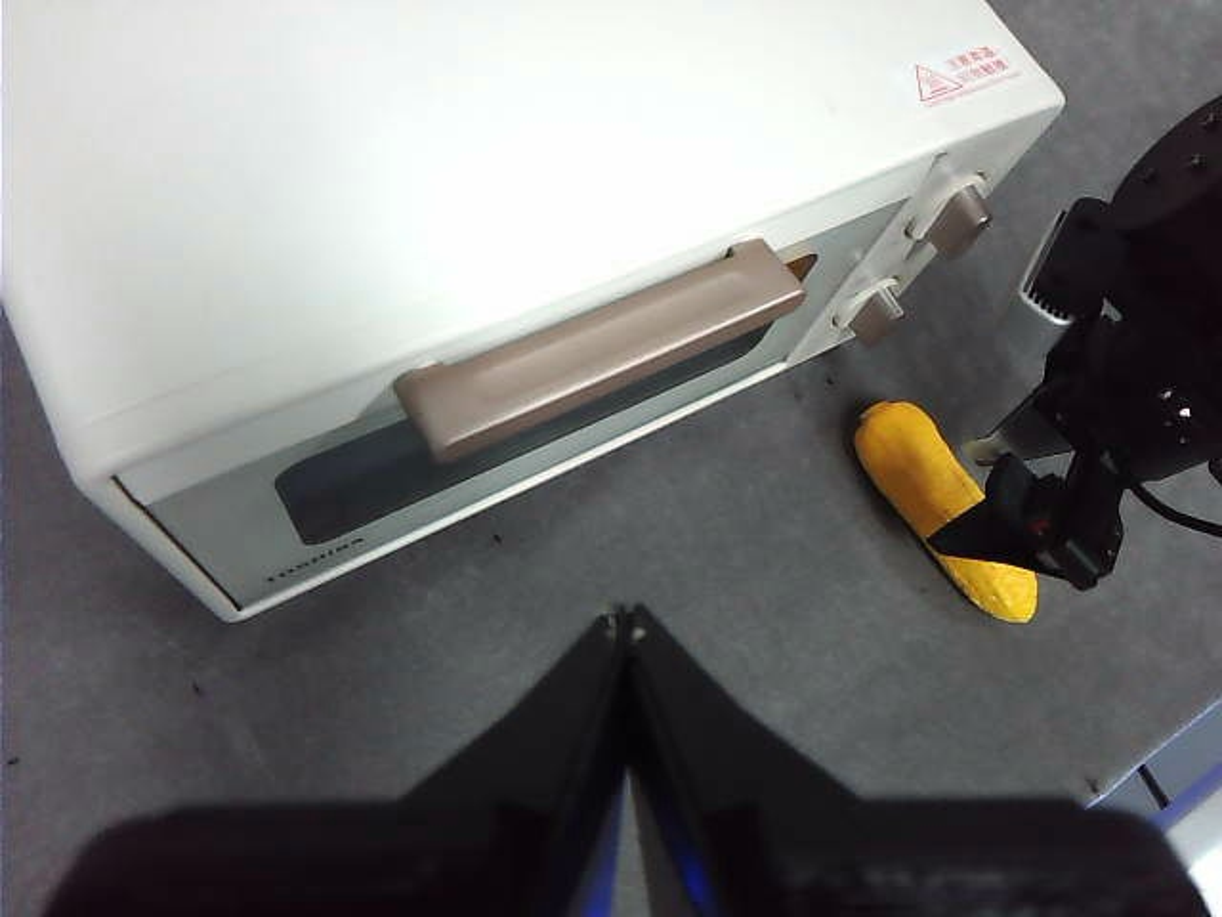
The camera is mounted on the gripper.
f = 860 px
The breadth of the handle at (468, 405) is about 2.6 centimeters.
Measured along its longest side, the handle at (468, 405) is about 13.2 centimeters.
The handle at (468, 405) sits 25.2 centimeters from the camera.
